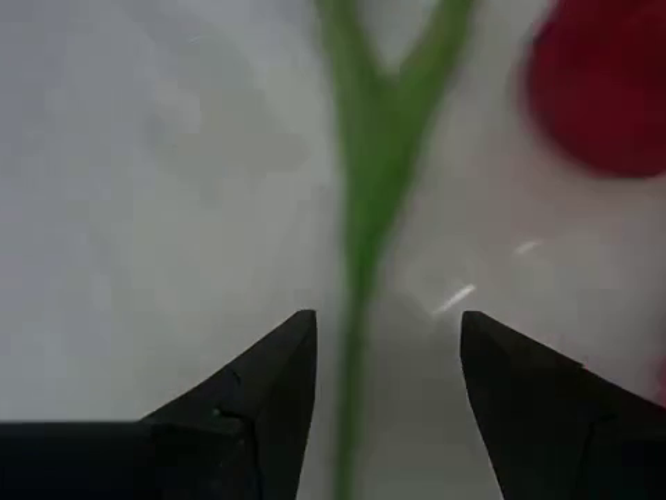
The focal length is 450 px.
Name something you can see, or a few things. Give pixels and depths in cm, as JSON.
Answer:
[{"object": "green stem", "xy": [366, 238], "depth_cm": 12.5}]

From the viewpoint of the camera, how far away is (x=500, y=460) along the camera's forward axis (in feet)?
0.286

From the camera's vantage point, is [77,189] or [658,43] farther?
[77,189]

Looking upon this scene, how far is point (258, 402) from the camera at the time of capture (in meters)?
0.063

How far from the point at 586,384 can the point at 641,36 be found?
83mm

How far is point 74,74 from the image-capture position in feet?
0.470

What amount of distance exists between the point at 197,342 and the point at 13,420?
0.175ft

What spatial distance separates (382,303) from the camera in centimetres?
12.3

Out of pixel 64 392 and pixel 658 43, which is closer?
pixel 658 43

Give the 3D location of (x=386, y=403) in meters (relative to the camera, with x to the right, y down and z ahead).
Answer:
(0.014, 0.041, 0.118)

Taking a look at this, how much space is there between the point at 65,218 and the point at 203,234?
41 millimetres

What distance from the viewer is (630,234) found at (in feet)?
0.399

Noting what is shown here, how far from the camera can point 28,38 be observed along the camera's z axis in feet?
0.482

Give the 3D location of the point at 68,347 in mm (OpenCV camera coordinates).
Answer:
(-73, 27, 127)

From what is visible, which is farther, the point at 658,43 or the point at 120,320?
the point at 120,320

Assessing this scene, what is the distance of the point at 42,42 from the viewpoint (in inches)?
5.76

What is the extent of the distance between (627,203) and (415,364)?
7.6 cm

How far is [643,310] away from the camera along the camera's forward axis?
117 mm
